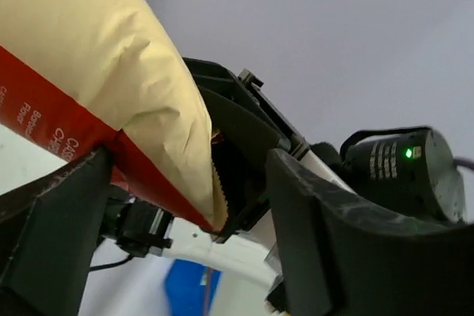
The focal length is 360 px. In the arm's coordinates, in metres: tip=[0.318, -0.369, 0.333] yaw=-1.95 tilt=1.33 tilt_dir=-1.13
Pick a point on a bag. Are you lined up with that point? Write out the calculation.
Bag: pixel (35, 30)
Spot straight below the gripper: (186, 155)
Error right in the picture: about -0.039 m
Error up in the picture: about 0.048 m
Picture right, in the arm's axes = (cos(yaw), sin(yaw)) = (cos(-1.95), sin(-1.95)) = (-0.370, -0.929)
Picture up, in the arm's axes = (-sin(yaw), cos(yaw)) = (0.929, -0.370)
Move = error right * picture right + error up * picture up = -0.039 * (-0.370, -0.929) + 0.048 * (0.929, -0.370) = (0.059, 0.018) m
New position = tip + move = (0.318, -0.369) + (0.059, 0.018) = (0.377, -0.351) m
Length of the move = sqrt(0.059^2 + 0.018^2) = 0.062 m
Lined up (within 0.02 m)? 0.062 >= 0.02, so no
